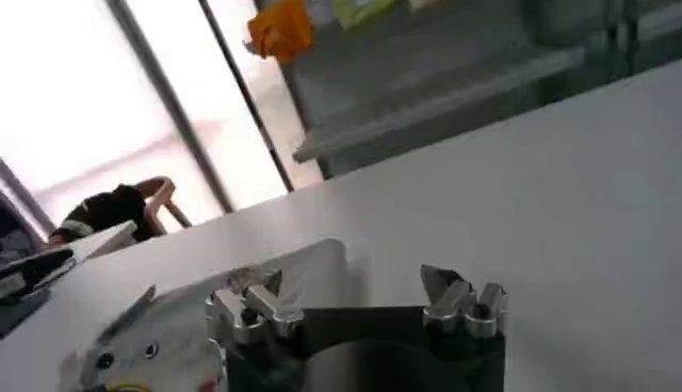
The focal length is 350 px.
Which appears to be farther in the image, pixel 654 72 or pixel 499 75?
pixel 499 75

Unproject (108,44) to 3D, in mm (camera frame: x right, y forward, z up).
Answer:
(-1163, 1712, 777)

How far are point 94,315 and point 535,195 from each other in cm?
57.7

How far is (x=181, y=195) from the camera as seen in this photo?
2.042 meters

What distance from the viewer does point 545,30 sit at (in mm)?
1211

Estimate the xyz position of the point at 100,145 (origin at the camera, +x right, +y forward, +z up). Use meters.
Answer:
(-1.375, 1.965, 0.322)

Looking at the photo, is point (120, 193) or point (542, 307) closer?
point (542, 307)

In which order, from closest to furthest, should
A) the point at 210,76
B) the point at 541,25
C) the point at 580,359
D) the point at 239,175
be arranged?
the point at 580,359 → the point at 541,25 → the point at 210,76 → the point at 239,175

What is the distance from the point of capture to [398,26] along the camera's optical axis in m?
1.312

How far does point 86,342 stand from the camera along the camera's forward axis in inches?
16.65

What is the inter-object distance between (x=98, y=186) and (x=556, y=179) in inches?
95.49

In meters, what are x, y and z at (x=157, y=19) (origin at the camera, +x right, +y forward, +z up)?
(-0.872, 1.619, 0.848)

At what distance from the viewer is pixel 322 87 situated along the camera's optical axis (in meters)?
1.441

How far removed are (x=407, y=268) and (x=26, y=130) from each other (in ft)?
8.353

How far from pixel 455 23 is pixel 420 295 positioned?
1293mm

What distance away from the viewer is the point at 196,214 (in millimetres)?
2082

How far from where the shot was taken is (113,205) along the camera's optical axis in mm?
1760

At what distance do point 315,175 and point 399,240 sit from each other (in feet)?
4.657

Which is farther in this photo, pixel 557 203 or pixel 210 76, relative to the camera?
pixel 210 76

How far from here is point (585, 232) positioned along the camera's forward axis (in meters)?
0.267

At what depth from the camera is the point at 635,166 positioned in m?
0.316

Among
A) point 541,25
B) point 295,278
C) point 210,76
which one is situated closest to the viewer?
point 295,278

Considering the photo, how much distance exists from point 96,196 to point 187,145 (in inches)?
20.57
